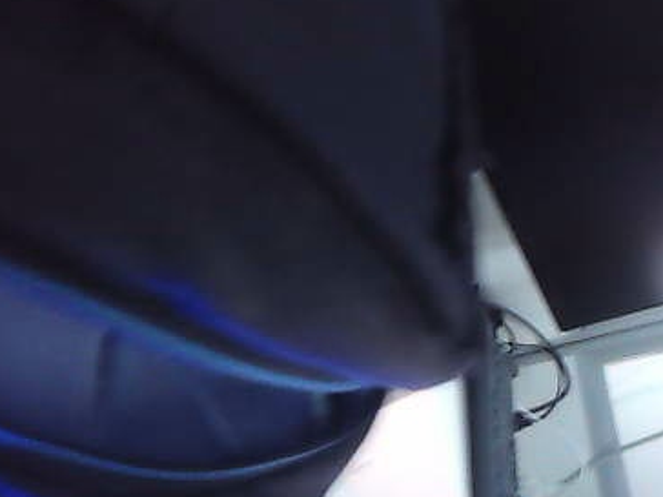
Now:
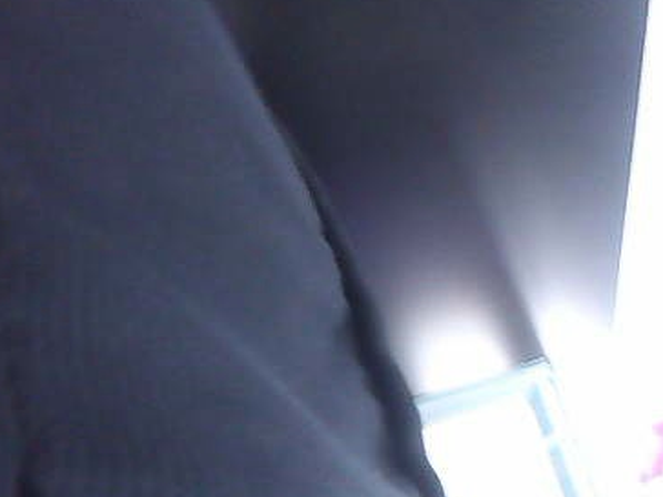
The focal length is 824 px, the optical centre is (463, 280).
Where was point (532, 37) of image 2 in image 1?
out of view
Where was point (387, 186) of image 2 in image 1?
[660, 114]
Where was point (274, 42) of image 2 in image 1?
out of view
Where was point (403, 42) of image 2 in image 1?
out of view
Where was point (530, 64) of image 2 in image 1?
out of view
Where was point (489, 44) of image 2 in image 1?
out of view
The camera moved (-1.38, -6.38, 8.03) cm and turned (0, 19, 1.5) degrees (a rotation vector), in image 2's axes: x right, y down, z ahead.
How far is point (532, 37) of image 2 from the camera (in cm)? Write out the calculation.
Same point in image 1: out of view, so can't triangulate
Depth by eye ≈ 49.5 cm
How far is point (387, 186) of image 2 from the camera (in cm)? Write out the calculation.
Same point in image 1: (660, 114)
Lens distortion: small
Corrected for the turn = (660, 114) rotated by (0, -19, -1.5) degrees = (379, 116)
Parallax in y = 116 - 186 = -70 px
Pixels from centre = 116 - 280 = -164 px
Depth = (focal length * move down - pixels from centre * move ahead) / parallax = (824 * (-6.38) - (-164) * 8.03) / (-70) = (-5257.12 - (-1316.92)) / (-70) = -3940.2 / (-70) = 56.3 cm
